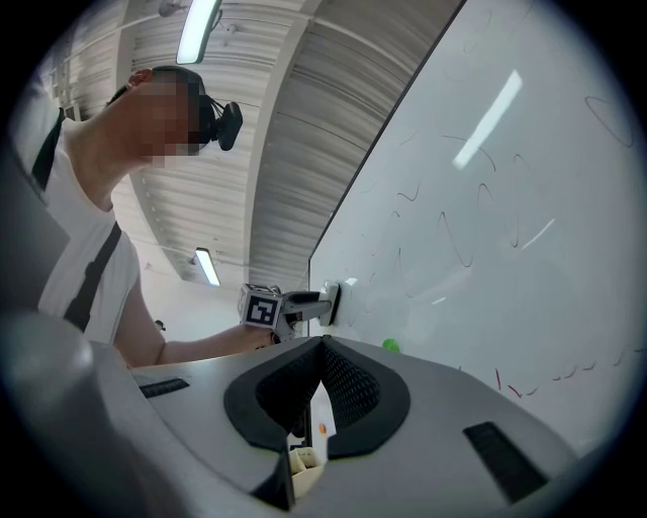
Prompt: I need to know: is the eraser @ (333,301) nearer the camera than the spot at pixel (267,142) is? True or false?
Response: True

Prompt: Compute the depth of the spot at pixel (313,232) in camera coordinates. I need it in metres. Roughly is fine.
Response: 2.35

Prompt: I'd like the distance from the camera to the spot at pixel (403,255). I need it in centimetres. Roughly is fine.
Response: 21

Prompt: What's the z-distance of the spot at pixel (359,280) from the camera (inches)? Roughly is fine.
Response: 12

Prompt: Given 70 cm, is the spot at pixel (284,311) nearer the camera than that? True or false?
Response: True

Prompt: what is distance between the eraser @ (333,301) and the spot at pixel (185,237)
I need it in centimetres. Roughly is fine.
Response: 313

